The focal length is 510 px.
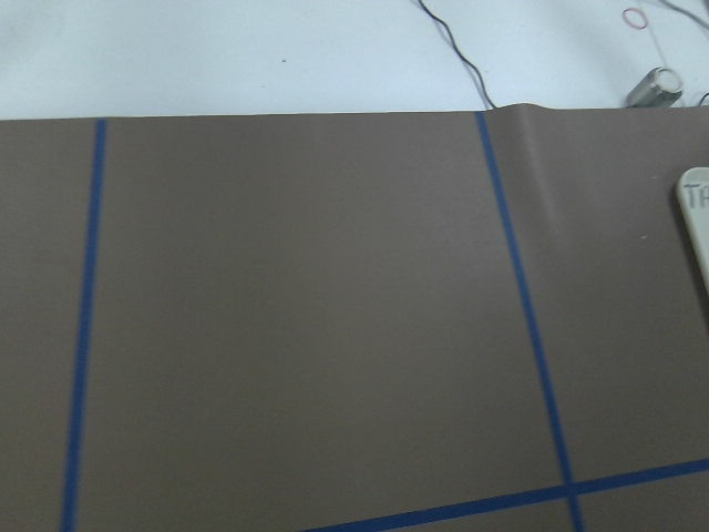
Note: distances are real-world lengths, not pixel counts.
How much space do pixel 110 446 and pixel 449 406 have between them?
283 mm

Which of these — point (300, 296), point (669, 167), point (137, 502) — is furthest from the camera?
point (669, 167)

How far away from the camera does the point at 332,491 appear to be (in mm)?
419

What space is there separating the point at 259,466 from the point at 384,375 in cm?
13.0

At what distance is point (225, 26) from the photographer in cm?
71.5

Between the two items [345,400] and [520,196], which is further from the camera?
[520,196]

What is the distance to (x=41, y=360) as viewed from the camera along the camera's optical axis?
0.42 metres

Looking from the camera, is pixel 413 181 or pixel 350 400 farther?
pixel 413 181

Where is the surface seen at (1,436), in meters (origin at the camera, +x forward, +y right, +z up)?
(0.396, -0.274, -0.130)

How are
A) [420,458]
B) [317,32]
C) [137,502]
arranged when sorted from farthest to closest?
[317,32] → [420,458] → [137,502]

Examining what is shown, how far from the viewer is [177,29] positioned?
0.70 m

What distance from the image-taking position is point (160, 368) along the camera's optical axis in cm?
43.3

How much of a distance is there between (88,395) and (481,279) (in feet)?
1.20

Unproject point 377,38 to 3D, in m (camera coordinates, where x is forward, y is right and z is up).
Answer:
(0.748, 0.033, 0.335)

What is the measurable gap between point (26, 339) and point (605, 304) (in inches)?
21.12

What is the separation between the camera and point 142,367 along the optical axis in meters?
0.43

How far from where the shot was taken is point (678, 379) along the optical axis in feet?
1.66

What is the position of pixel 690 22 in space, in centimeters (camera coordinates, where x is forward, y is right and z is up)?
(86.3, 56.9, 41.5)

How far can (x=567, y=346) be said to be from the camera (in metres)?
0.50

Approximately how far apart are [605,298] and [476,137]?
0.22 meters

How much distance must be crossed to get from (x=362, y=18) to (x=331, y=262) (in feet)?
1.48

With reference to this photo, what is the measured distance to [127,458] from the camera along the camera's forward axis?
40.5 cm

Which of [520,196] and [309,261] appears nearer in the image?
[309,261]
